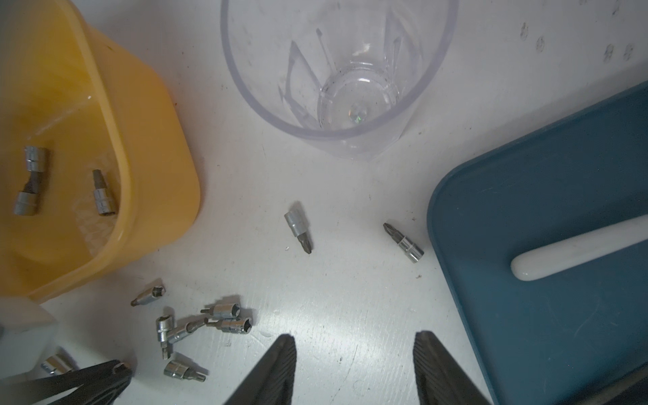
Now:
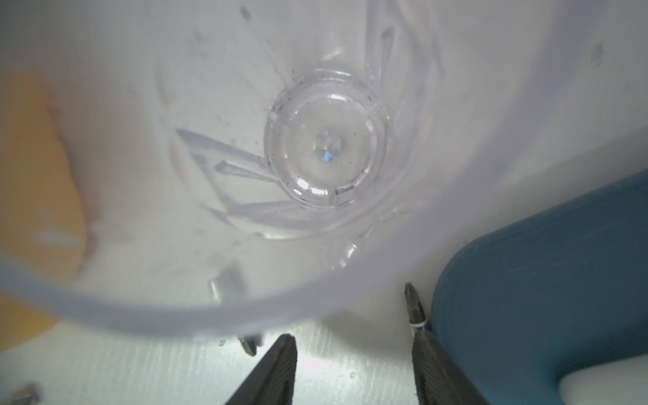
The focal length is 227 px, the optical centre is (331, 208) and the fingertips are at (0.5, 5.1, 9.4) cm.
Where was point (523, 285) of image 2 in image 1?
[489, 200]
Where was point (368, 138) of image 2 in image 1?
[385, 106]
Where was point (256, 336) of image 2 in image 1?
[311, 243]
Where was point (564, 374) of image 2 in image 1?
[515, 255]
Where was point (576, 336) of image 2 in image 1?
[526, 232]
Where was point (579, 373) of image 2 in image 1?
[525, 254]
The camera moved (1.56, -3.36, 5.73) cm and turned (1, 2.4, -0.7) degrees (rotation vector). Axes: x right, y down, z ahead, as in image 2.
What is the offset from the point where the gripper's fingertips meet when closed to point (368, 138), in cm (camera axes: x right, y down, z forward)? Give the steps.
In image 1: (385, 106)
Lens distortion: small, but non-square pixels can throw off triangulation
Depth ≈ 11.1 cm
Right of the camera ≈ 1.8 cm
Down from the camera ≈ -3.2 cm
Offset = (right, down, depth) − fingertips = (1.8, -3.2, 11.1) − (0.5, 5.1, 9.4) = (1.3, -8.3, 1.7) cm
Between the fingers? no
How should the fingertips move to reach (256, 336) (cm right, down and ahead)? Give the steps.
In image 1: (311, 243)
Lens distortion: small
Corrected for the turn = (311, 243) rotated by (-1, -2.4, 0.7) degrees = (301, 247)
Parallax in y = 247 − 336 = -89 px
Pixels from centre = 247 − 208 = 39 px
Depth = (focal length × move down − pixels from centre × move ahead) ÷ parallax = (227 × (-3.36) − 39 × 5.73) ÷ (-89) = (-762.72 − 223.47) ÷ (-89) = -986.19 ÷ (-89) = 11.1 cm
Right of the camera ≈ -3.7 cm
Down from the camera ≈ 5.9 cm
Offset = (right, down, depth) − fingertips = (-3.7, 5.9, 11.1) − (0.5, 5.1, 9.4) = (-4.2, 0.8, 1.7) cm
Between the fingers? maybe
